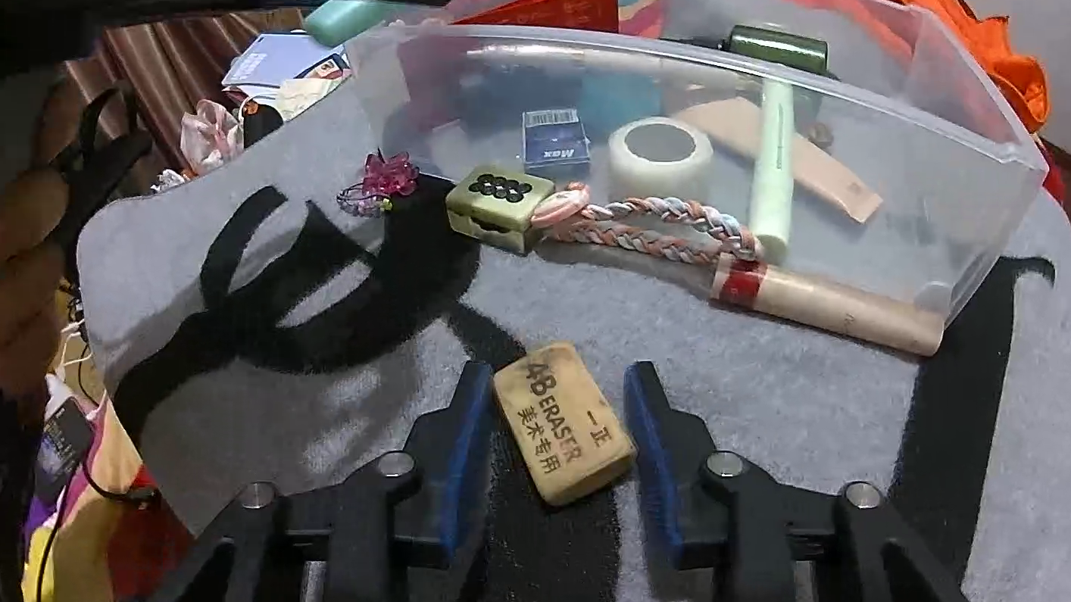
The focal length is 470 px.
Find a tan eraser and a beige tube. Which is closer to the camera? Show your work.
Tan eraser: pixel (563, 428), depth: about 10.5 cm
Beige tube: pixel (828, 307), depth: about 12.6 cm
Compare the depths: 10.5 < 12.6
Closer: tan eraser
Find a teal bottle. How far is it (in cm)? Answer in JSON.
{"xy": [339, 15], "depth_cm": 10.6}
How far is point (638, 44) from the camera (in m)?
0.11
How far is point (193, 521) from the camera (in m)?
0.09
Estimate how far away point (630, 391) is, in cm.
11.3
